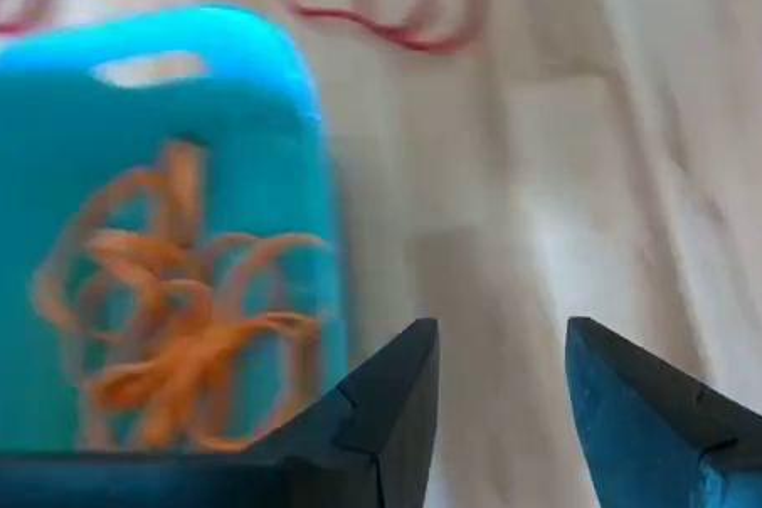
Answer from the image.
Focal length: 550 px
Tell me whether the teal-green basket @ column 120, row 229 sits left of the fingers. yes
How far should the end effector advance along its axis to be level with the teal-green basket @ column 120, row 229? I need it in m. 0.084 meters
